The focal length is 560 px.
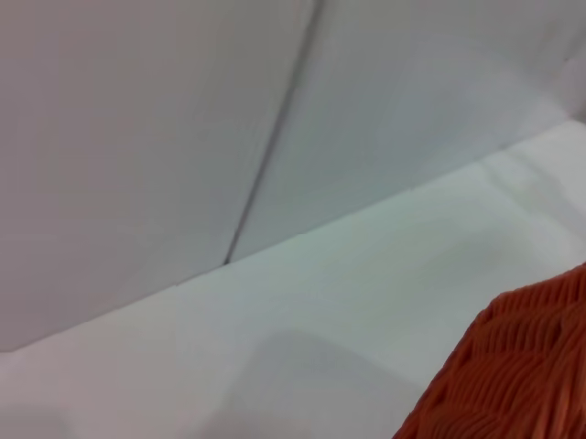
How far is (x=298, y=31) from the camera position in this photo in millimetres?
246

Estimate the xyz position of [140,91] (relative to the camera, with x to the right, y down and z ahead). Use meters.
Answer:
(-0.057, -0.051, 0.219)

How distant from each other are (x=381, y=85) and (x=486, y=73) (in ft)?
0.421

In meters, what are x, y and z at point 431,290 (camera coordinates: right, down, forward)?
(0.119, 0.056, 0.460)

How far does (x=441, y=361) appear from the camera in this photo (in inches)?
16.28

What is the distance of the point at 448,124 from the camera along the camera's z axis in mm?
450

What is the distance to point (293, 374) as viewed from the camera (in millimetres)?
363

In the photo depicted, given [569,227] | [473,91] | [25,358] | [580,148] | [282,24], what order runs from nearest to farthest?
[282,24] < [25,358] < [473,91] < [569,227] < [580,148]

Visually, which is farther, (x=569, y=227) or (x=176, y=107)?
(x=569, y=227)

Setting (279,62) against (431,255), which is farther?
(431,255)

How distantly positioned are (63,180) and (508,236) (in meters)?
0.441

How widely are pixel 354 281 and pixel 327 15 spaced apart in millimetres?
236

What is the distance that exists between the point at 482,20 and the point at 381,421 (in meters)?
0.260

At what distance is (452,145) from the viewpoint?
0.502 meters

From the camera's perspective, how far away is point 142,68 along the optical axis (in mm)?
210

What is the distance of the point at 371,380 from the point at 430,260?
0.145m

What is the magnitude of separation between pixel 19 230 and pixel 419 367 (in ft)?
0.929

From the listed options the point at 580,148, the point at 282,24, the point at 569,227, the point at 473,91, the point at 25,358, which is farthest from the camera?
the point at 580,148

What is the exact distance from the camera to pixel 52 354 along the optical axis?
0.319 meters

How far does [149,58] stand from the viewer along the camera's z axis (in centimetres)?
20.8

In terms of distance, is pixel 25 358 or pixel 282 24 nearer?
pixel 282 24

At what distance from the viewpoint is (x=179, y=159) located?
268mm

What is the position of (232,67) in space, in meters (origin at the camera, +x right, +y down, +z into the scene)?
(-0.023, -0.066, 0.238)
